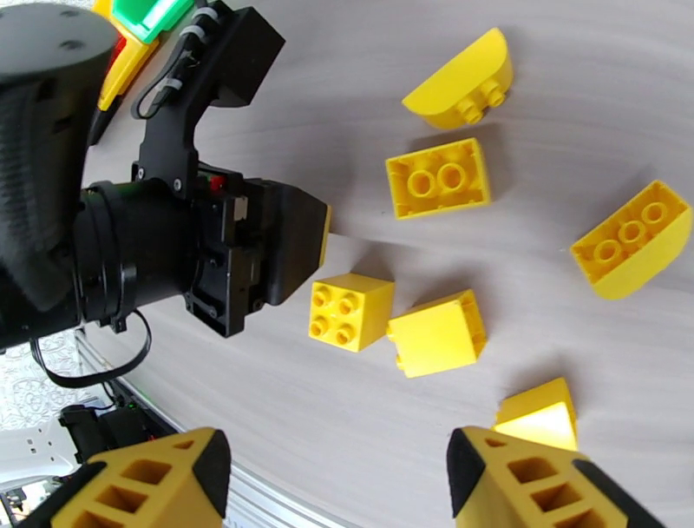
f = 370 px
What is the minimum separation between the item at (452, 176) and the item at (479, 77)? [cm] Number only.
1.0
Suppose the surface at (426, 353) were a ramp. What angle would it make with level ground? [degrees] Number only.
2
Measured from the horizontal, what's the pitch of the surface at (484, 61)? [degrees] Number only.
2
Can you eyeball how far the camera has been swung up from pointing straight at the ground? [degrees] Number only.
31
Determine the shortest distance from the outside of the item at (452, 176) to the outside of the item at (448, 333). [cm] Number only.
4.0
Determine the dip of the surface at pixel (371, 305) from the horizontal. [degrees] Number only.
89
